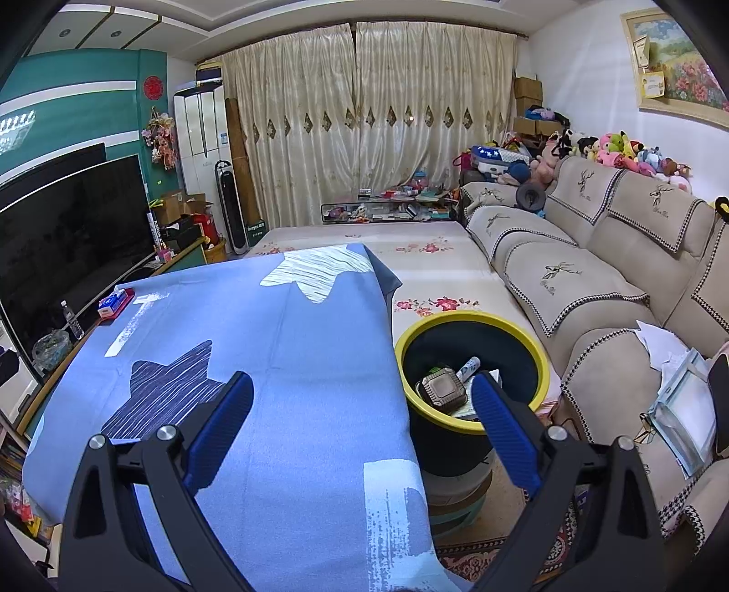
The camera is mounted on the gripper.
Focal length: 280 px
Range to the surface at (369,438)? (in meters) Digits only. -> 0.24
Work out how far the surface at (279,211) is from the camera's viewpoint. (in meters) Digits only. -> 2.88
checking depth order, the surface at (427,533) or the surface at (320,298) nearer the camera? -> surface at (427,533)
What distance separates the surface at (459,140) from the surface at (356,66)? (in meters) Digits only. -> 1.28
